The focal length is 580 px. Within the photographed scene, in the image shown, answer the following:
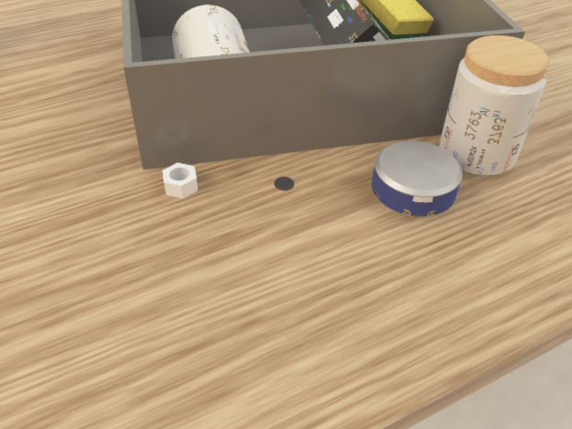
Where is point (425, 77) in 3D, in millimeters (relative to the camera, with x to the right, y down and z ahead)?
(145, -142, 607)

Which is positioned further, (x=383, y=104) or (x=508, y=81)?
(x=383, y=104)

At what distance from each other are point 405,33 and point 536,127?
196 mm

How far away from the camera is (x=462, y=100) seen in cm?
57.2

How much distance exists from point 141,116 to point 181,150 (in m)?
0.058

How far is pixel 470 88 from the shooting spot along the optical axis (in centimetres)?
55.7

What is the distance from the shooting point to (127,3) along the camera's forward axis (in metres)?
0.625

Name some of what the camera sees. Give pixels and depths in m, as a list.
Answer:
- can (416, 178): 0.554 m
- nut (179, 180): 0.572 m
- sponge (394, 10): 0.721 m
- coin (283, 183): 0.596 m

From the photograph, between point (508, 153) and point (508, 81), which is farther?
point (508, 153)

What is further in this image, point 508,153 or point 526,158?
point 526,158

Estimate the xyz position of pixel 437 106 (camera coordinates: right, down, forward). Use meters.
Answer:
(0.165, -0.118, 0.636)

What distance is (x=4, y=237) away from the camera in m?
0.535

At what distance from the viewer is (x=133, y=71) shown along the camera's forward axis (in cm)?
53.2

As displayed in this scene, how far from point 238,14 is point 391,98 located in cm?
31.7

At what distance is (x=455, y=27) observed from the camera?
71.6 centimetres

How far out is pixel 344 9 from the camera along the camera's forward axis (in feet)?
2.187

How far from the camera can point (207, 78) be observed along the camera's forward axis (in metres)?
0.553

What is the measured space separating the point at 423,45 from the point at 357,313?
0.279m
